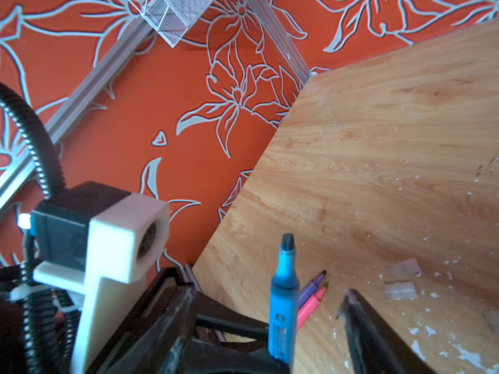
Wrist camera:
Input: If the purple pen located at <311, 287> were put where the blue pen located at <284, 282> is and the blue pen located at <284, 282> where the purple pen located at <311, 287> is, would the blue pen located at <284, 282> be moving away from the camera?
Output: yes
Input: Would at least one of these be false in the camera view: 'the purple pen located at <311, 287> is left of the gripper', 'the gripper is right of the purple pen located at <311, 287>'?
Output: yes
